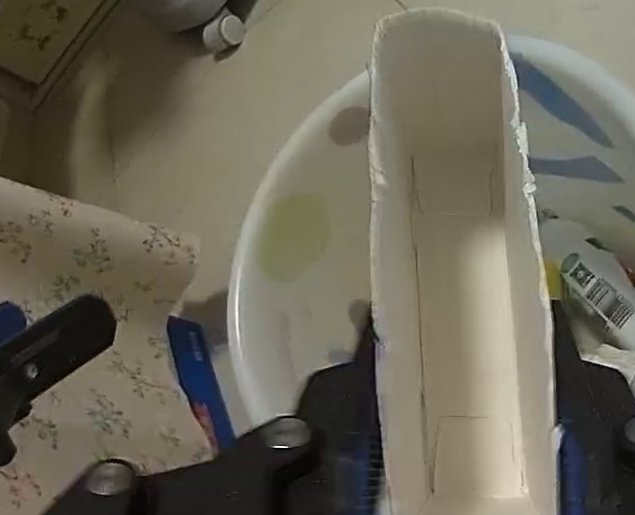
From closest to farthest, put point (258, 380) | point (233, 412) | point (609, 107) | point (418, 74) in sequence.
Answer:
1. point (418, 74)
2. point (609, 107)
3. point (258, 380)
4. point (233, 412)

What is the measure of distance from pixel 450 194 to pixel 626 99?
96 millimetres

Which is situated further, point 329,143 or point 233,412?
point 233,412

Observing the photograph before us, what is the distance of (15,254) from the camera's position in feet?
1.78

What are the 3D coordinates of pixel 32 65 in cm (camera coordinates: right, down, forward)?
(-82.6, -48.6, 149.2)

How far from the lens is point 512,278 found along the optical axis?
115mm

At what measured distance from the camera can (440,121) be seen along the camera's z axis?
117mm

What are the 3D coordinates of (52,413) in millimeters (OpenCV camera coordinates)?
(-243, 144, 493)

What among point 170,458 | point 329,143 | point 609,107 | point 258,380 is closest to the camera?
point 609,107

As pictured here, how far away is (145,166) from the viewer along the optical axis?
1.02 metres

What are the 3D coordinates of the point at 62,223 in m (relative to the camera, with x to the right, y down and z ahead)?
(-0.247, -0.024, 0.540)

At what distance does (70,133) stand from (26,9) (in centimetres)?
40.0

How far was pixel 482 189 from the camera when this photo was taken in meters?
0.12

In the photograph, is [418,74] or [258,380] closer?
[418,74]

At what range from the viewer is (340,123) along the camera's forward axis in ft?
0.86

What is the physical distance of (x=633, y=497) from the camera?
6.5cm

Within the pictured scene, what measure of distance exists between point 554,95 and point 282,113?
0.62 metres

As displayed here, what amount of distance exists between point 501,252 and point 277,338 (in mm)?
160

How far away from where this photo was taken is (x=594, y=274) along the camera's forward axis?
30.3cm

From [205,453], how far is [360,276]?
0.38m

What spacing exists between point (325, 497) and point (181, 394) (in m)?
0.60

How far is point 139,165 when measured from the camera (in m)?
1.03

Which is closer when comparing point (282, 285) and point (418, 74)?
point (418, 74)
